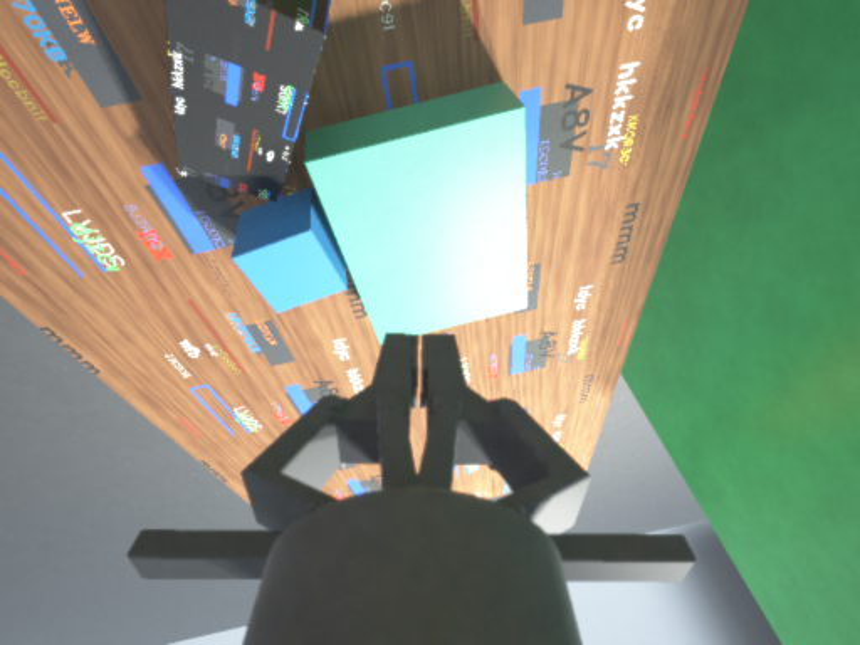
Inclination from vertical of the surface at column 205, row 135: 64°
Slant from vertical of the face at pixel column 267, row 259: 90°
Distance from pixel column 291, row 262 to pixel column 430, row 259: 4 inches
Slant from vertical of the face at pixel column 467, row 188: 90°
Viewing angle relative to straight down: 47°
